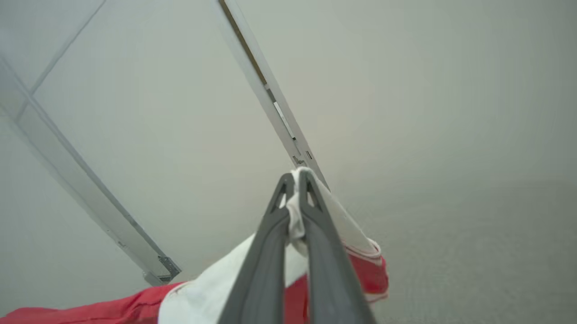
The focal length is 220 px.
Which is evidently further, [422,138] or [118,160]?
[118,160]

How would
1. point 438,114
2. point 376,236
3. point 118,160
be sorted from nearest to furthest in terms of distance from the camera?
point 376,236
point 438,114
point 118,160

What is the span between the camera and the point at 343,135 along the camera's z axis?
0.734m

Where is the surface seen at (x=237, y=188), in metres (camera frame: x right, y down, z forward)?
(-0.206, 0.112, 0.918)

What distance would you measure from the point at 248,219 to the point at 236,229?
9.2cm

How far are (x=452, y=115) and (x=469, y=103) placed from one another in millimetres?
51

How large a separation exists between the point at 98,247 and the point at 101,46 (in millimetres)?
969

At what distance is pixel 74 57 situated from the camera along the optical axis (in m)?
0.849

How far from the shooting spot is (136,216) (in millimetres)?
1146

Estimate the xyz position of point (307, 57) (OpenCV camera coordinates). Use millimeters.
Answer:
(60, -315, 668)

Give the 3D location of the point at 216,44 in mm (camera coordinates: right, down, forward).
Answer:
(-231, -380, 715)

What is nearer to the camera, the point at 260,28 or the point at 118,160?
the point at 260,28

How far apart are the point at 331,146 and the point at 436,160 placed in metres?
0.332

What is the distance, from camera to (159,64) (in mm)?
786

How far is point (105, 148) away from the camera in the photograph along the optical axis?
0.999 m

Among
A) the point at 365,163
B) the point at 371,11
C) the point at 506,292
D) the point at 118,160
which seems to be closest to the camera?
the point at 506,292

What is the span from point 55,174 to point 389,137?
1.554 meters

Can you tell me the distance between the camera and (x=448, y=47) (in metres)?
0.574

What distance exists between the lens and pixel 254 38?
683 mm

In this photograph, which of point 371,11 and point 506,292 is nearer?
point 506,292

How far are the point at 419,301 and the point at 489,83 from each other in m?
0.603

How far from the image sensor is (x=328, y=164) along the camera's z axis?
788mm

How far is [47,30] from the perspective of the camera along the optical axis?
2.709 feet
